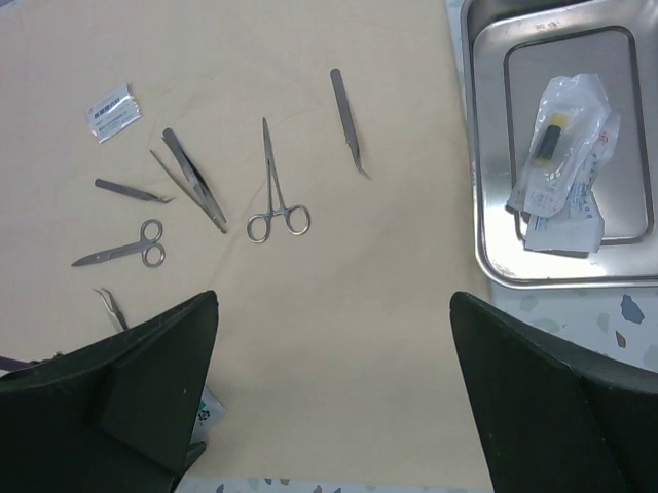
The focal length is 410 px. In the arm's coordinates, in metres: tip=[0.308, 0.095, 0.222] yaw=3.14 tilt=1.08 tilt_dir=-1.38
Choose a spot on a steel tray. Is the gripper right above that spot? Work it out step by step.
Steel tray: at (483, 134)
Spot straight below the gripper: (419, 311)
Error right in the image ~ 0.059 m
Error up in the image ~ 0.147 m
Image right, in the arm's axes = (cos(yaw), sin(yaw)) = (cos(3.14), sin(3.14)) = (-1.000, 0.002)
Image up, in the arm's axes = (-sin(yaw), cos(yaw)) = (-0.002, -1.000)
Move = error right * image right + error up * image up = 0.059 * (-1.000, 0.002) + 0.147 * (-0.002, -1.000) = (-0.059, -0.147) m
Goal = tip + move = (0.308, 0.095) + (-0.059, -0.147) = (0.249, -0.052) m
Length of the move = sqrt((-0.059)**2 + (-0.147)**2) = 0.158 m
Lined up (within 0.02 m)? 0.158 >= 0.02, so no
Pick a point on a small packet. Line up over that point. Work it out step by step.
Small packet: at (113, 111)
Spot straight below the gripper: (419, 311)
Error right in the image ~ -0.341 m
Error up in the image ~ 0.233 m
Image right, in the arm's axes = (cos(yaw), sin(yaw)) = (cos(3.14), sin(3.14)) = (-1.000, 0.002)
Image up, in the arm's axes = (-sin(yaw), cos(yaw)) = (-0.002, -1.000)
Move = error right * image right + error up * image up = -0.341 * (-1.000, 0.002) + 0.233 * (-0.002, -1.000) = (0.341, -0.234) m
Goal = tip + move = (0.308, 0.095) + (0.341, -0.234) = (0.649, -0.139) m
Length of the move = sqrt(0.341**2 + (-0.234)**2) = 0.414 m
Lined up already (within 0.02 m)? 0.414 >= 0.02, so no
